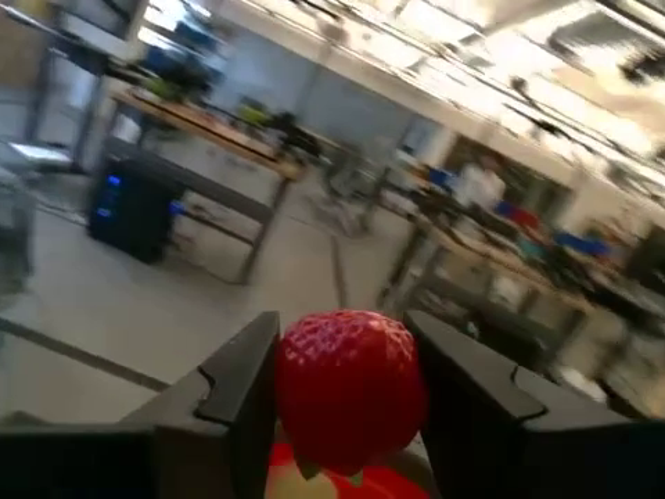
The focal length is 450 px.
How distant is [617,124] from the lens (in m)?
4.487

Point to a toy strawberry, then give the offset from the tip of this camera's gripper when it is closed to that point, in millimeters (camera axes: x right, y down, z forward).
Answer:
(349, 380), offset (-1, 6, -28)

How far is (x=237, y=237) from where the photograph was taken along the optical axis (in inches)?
138.51

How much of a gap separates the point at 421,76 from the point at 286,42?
1351 millimetres

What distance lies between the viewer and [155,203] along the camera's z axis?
2.796 metres

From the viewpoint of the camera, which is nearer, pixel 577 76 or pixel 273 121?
pixel 273 121

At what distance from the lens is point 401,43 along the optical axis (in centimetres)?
428.9

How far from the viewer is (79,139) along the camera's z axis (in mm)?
3180

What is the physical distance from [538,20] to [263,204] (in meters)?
2.467

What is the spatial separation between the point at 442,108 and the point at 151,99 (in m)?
2.797

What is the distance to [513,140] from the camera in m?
4.584

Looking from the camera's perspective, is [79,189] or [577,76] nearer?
[79,189]

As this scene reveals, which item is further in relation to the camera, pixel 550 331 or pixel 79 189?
pixel 550 331

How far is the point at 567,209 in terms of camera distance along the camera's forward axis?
4.737 metres

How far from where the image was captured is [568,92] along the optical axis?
440.0cm

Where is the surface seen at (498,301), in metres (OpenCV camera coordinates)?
(1.384, 0.438, 3.855)

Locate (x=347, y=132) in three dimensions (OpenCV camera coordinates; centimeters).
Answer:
(13.7, -118.1, 453.7)

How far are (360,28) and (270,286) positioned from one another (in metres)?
2.615
